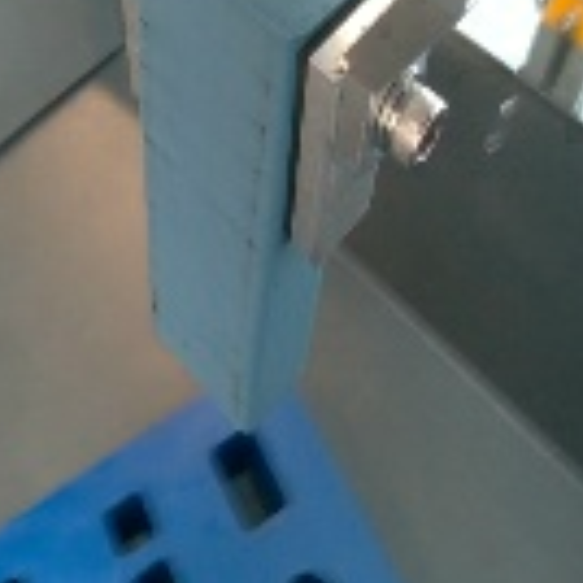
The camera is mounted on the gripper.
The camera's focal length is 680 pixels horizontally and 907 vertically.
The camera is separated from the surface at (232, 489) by 42.9 centimeters.
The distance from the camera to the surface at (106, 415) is 44.2 centimeters.
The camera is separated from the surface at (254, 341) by 15.8 centimeters.
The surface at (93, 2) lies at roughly 57.5 centimeters from the camera.
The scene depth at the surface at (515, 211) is 41.4 centimeters.
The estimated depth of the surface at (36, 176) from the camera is 52.2 centimeters.
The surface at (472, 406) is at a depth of 47.4 centimeters.
